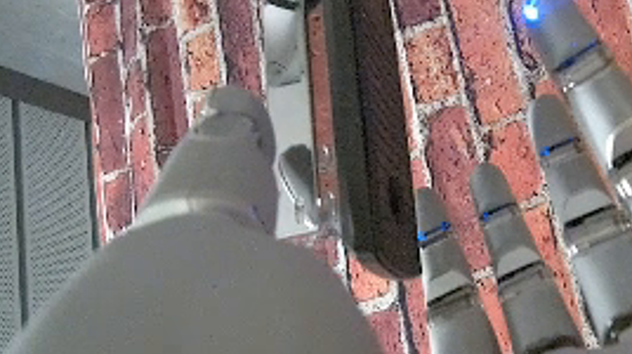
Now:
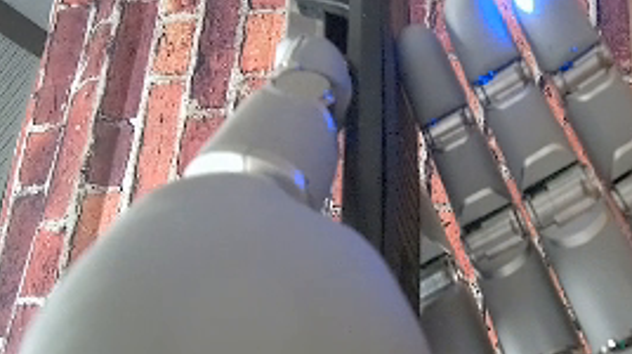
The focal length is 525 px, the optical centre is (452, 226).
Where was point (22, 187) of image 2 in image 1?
[114, 233]
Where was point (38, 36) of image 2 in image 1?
[77, 100]
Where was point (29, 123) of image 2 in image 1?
[100, 175]
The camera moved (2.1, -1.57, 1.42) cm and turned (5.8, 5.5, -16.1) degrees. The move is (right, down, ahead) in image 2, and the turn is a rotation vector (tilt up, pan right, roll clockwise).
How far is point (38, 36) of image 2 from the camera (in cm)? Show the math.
Match in image 1: (77, 100)
Lens distortion: small, but non-square pixels can throw off triangulation
Depth by eye ≈ 150.7 cm
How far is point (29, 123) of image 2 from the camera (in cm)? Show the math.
Match in image 1: (100, 175)
Lens distortion: small, but non-square pixels can throw off triangulation
Depth by eye ≈ 77.9 cm
